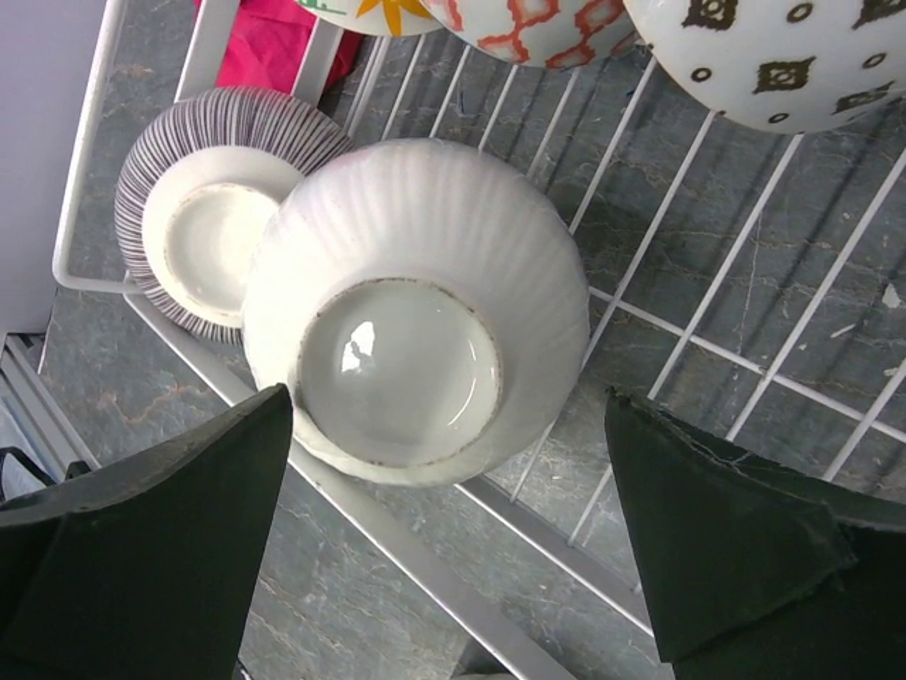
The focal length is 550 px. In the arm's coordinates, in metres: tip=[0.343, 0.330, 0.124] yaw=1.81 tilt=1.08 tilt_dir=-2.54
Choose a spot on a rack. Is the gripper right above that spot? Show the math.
Rack: at (460, 601)
Spot straight below the gripper: (445, 404)
Gap right in the picture ~ 0.000 m
Gap up in the picture ~ -0.054 m
Picture right, in the arm's axes = (cos(yaw), sin(yaw)) = (cos(1.81), sin(1.81)) = (-0.237, 0.972)
Picture up, in the arm's axes = (-sin(yaw), cos(yaw)) = (-0.972, -0.237)
Move = gap right * picture right + gap up * picture up = 0.000 * (-0.237, 0.972) + (-0.054) * (-0.972, -0.237) = (0.052, 0.013) m
Goal = tip + move = (0.343, 0.330) + (0.052, 0.013) = (0.395, 0.343) m
Distance to move = sqrt(0.052**2 + 0.013**2) = 0.054 m
Lined up (within 0.02 m)? 0.054 >= 0.02, so no
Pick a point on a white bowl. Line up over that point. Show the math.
White bowl: at (416, 305)
Spot straight below the gripper: (445, 404)
Gap right in the picture ~ 0.002 m
Gap up in the picture ~ 0.025 m
Picture right, in the arm's axes = (cos(yaw), sin(yaw)) = (cos(1.81), sin(1.81)) = (-0.237, 0.972)
Picture up, in the arm's axes = (-sin(yaw), cos(yaw)) = (-0.972, -0.237)
Move = gap right * picture right + gap up * picture up = 0.002 * (-0.237, 0.972) + 0.025 * (-0.972, -0.237) = (-0.025, -0.004) m
Goal = tip + move = (0.343, 0.330) + (-0.025, -0.004) = (0.318, 0.326) m
Distance to move = sqrt((-0.025)**2 + (-0.004)**2) = 0.025 m
Already lined up (within 0.02 m)? 0.025 >= 0.02, so no
